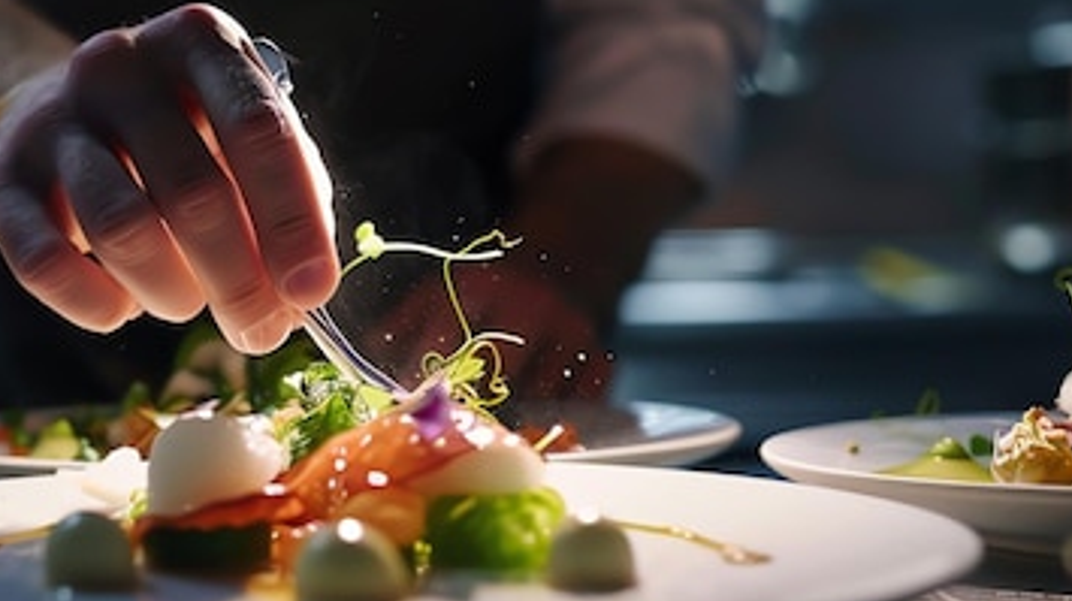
how long is the thing, the white cheese ball at x=209, y=460
(Unit: centimeters) Just the number. 3.2
How far from the camera would you say the white cheese ball at x=209, y=460 is in centimeters? Just the number. 67.0
